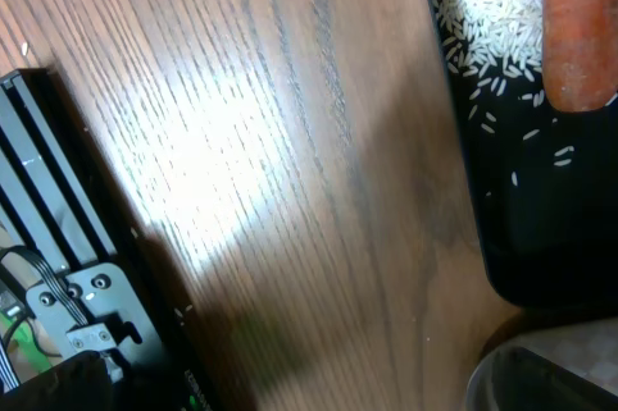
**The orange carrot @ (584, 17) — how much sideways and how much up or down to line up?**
0.109 meters to the right and 0.074 meters up

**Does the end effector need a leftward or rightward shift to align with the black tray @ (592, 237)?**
right

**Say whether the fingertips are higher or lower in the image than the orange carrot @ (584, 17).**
lower

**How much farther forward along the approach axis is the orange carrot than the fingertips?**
roughly 0.104 meters

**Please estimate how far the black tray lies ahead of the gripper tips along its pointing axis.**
roughly 0.113 meters

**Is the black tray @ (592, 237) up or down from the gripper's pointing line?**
down

